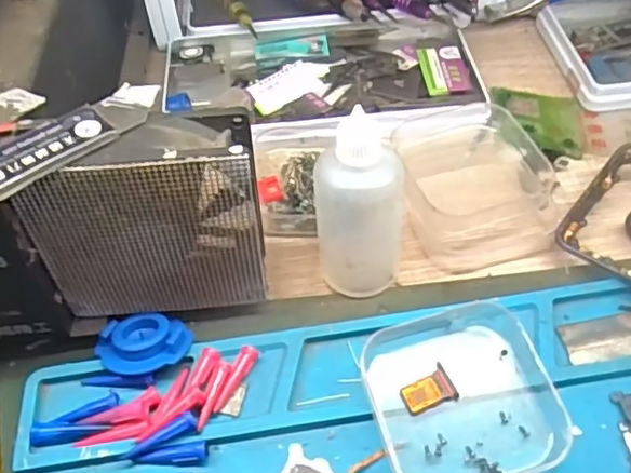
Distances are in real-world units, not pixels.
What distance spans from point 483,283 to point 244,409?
0.383 ft

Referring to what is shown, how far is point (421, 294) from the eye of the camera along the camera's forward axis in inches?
10.64

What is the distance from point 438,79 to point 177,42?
158 millimetres

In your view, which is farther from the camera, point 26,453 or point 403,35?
point 403,35

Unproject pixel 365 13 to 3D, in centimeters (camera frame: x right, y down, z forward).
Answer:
(3.0, -13.2, 37.0)

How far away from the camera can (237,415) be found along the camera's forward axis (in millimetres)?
232

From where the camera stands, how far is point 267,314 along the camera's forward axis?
26.7 cm

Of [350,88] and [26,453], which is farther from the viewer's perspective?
[350,88]

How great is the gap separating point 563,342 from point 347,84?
18.6 cm

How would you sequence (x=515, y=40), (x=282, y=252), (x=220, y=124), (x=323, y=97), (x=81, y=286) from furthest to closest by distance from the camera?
(x=515, y=40) → (x=323, y=97) → (x=282, y=252) → (x=81, y=286) → (x=220, y=124)

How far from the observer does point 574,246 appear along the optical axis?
271 mm

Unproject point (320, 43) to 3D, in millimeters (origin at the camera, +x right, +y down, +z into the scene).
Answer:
(3, -117, 379)

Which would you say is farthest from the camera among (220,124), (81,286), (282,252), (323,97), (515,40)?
(515,40)

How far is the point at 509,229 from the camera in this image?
0.957 feet

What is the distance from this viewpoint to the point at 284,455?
22.1 centimetres

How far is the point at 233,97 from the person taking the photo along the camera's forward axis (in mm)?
351

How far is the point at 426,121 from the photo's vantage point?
0.30m

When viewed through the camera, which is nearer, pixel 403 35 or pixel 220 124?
pixel 220 124

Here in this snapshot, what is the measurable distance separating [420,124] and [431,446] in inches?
5.87

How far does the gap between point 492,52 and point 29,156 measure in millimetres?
287

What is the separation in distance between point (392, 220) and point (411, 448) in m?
0.09

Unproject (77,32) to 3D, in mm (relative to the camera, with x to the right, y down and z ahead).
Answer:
(-111, -95, 290)

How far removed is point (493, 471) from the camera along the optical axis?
0.21m
